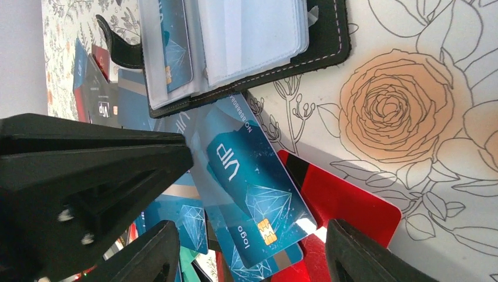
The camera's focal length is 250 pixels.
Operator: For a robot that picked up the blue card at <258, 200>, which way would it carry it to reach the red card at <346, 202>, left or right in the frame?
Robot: Right.
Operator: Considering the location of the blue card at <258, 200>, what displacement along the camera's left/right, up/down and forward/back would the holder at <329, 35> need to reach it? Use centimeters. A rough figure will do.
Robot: 3 cm left, 7 cm down and 3 cm forward.
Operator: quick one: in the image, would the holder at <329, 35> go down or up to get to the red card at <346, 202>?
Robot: Down.
